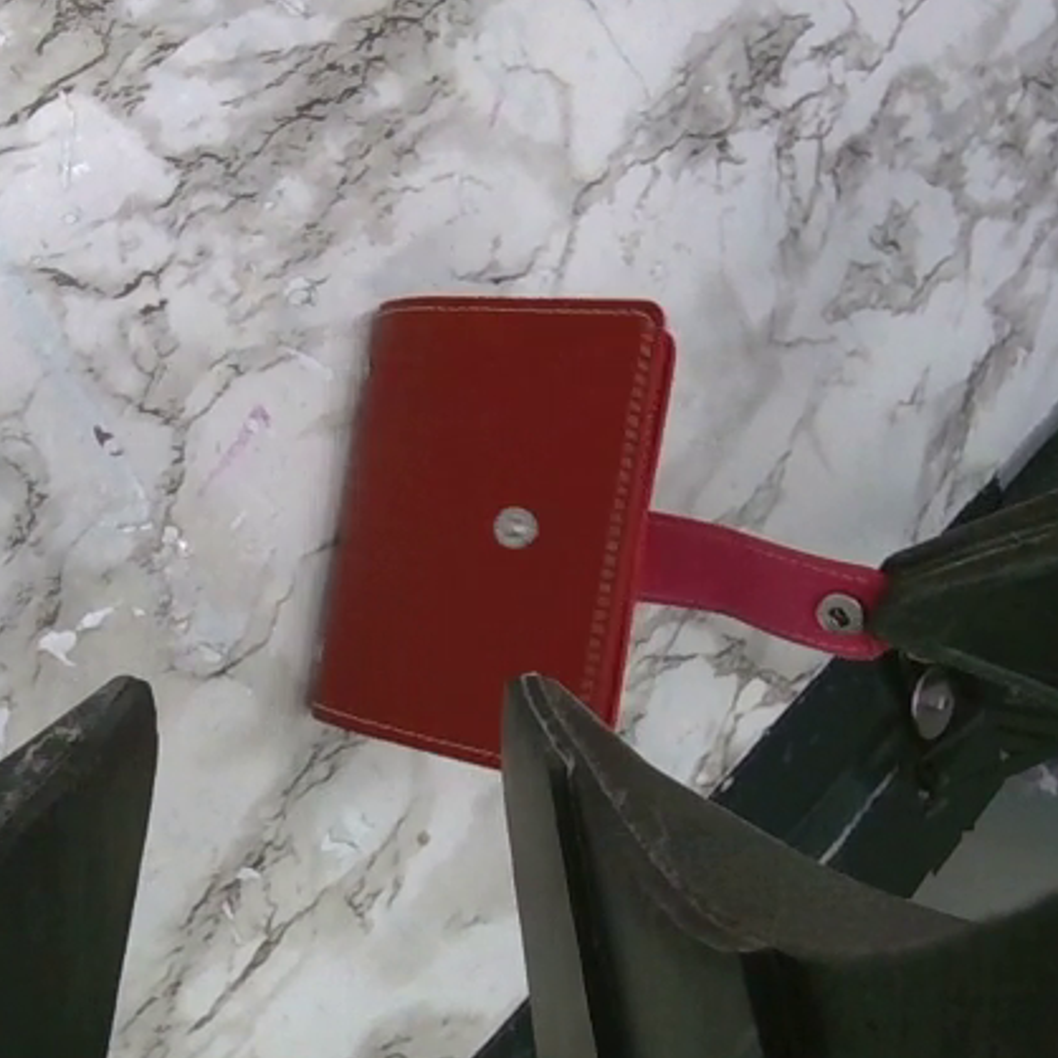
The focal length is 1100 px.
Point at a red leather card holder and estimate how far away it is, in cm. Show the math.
Pixel: (515, 385)
Endpoints: (458, 755), (528, 302)
Size in pixels = sqrt((528 - 458)**2 + (755 - 302)**2) = 458 px
True size ~ 10.3 cm
Distance from the camera = focal length * true size / size in pixels = 1100 * 10.3 / 458 = 24.7 cm
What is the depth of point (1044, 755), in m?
0.498
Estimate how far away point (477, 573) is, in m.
0.245
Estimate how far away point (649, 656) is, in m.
0.349
